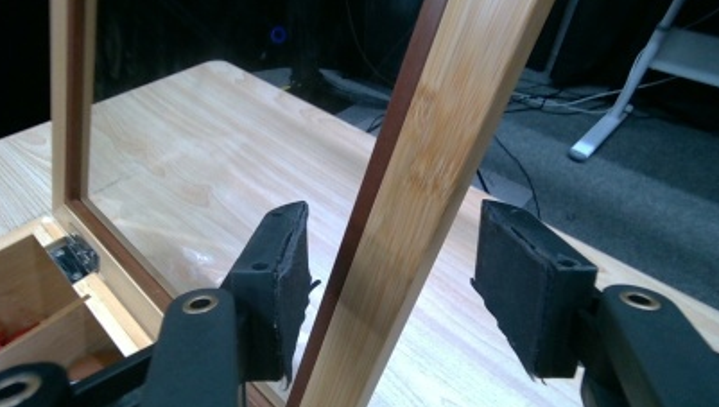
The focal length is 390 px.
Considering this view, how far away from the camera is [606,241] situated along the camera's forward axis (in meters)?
1.17

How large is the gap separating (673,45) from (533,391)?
5.516 feet

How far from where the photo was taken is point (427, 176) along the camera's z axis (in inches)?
3.60

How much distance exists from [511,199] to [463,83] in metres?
1.31

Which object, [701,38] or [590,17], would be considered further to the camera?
[590,17]

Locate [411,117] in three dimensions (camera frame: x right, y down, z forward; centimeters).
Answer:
(1.2, -2.0, 9.1)

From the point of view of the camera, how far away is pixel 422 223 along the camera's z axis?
0.310ft

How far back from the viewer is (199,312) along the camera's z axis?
2.51 inches

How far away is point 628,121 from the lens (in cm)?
165.0

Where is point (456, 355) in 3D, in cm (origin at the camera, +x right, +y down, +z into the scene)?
(6.4, 10.1, 25.7)

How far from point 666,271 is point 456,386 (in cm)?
117.5

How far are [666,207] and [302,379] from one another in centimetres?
154.6

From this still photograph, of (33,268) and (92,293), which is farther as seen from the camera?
(33,268)

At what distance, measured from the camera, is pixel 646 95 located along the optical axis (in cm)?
167.3

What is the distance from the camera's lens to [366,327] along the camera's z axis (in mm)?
111

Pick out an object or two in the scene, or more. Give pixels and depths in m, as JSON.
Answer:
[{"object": "hinge", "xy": [76, 255], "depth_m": 0.218}, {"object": "tea box lid", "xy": [429, 167], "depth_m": 0.091}]

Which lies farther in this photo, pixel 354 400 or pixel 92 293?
pixel 92 293

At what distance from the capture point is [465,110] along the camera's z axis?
8.4 centimetres
